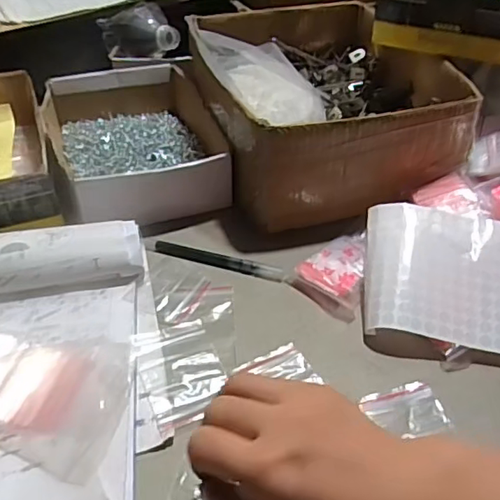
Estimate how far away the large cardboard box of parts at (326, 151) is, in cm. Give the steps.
Opposite edges: (200, 96), (481, 96)
Actual span ≈ 33.6 cm
Apparent span = 481 - 200 = 281 px
Focal length ≈ 550 px
Depth = focal length × actual span / apparent span = 550 × 33.6 / 281 = 65.8 cm
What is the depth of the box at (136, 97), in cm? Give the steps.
Opposite edges: (47, 145), (229, 145)
Actual span ≈ 20.5 cm
Apparent span = 229 - 47 = 182 px
Depth = focal length × actual span / apparent span = 550 × 20.5 / 182 = 62.0 cm
